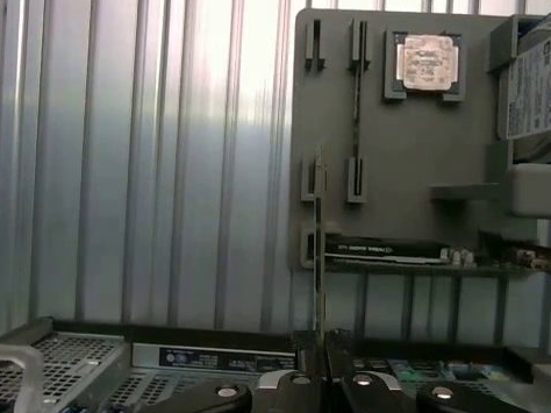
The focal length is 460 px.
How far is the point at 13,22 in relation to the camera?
0.386 m

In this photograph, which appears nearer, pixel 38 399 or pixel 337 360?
pixel 337 360

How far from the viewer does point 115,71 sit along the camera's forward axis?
0.385 metres

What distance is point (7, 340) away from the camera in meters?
0.320

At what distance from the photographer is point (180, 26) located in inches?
15.09

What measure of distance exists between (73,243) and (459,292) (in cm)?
32.8

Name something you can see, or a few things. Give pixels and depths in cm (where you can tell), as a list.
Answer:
- gray holder tray (380, 152): 37.3 cm
- ram stick (317, 270)
- ribbed aluminium table (147, 95): 38.4 cm
- square silver processor chip (428, 63): 36.0 cm

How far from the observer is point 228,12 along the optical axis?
38.3cm

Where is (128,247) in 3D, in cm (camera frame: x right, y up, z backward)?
(-12.3, -3.4, -38.6)

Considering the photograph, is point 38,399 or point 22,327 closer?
point 38,399

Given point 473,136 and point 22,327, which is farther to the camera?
point 473,136

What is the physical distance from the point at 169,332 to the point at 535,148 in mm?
306

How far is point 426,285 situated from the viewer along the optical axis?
1.257 feet

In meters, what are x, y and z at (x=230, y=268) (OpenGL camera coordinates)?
(-0.037, -0.051, -0.384)

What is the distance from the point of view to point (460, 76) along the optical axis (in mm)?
362

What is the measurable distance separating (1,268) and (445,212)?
0.375 meters

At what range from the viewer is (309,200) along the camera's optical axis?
1.185 feet

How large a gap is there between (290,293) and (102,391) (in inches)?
6.21
